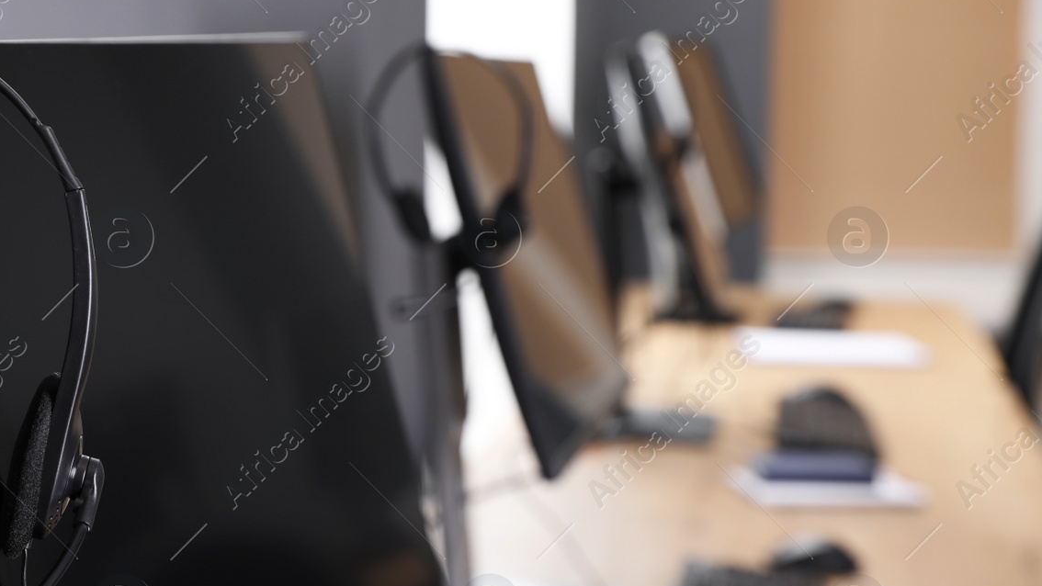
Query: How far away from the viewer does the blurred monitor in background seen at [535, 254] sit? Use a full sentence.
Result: In this image, the depth of the blurred monitor in background seen at [535, 254] is roughly 1.284 m.
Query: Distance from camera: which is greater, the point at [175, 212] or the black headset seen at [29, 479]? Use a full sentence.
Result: From the camera's viewpoint, the farther of the point at [175, 212] and the black headset seen at [29, 479] is the point at [175, 212].
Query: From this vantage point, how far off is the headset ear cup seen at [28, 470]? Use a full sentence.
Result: Seen from the camera, the headset ear cup seen at [28, 470] lies at a depth of 0.625 m.
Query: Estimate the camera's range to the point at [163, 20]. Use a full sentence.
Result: The range from the camera to the point at [163, 20] is 1.187 m.
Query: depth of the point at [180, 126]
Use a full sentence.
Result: The point at [180, 126] sits 0.793 m from the camera.
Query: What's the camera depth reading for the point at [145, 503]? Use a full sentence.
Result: The scene depth at the point at [145, 503] is 0.732 m.
